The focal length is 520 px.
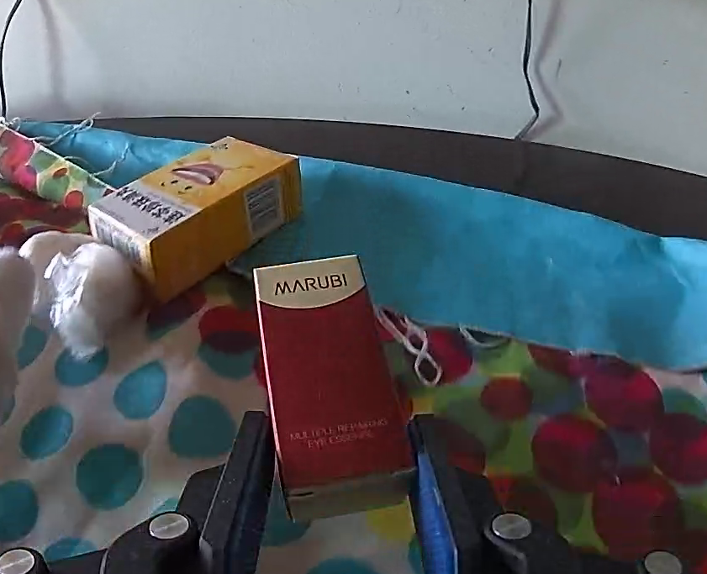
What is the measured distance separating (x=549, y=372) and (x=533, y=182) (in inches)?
5.37

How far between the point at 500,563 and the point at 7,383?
141 mm

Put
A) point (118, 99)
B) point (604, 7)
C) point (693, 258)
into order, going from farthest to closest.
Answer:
point (118, 99) > point (604, 7) > point (693, 258)

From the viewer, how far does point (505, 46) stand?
0.279 m

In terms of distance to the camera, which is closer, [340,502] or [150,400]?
[340,502]

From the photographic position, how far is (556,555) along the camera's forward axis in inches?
2.70

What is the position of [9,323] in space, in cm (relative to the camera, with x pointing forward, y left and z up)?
(13.4, 10.6, -1.1)

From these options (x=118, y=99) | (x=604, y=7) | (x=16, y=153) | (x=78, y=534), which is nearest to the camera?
(x=78, y=534)

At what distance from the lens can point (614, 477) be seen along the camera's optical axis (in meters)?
0.141

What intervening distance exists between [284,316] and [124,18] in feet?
1.048

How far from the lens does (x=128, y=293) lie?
7.39 inches

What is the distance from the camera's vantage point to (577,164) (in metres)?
0.290

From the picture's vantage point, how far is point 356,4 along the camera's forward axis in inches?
11.17

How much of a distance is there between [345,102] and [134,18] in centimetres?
17.0

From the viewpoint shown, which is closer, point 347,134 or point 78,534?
point 78,534

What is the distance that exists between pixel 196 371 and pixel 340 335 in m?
0.078

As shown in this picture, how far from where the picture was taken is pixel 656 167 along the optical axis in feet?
0.948

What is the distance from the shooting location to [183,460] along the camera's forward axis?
15.0cm

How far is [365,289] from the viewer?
0.427 ft

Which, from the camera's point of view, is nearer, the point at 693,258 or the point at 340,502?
the point at 340,502

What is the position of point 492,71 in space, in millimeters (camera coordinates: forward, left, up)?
(292, -86, 133)

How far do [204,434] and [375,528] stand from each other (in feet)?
0.204

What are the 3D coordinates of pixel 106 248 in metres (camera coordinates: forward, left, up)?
(0.187, 0.097, 0.016)
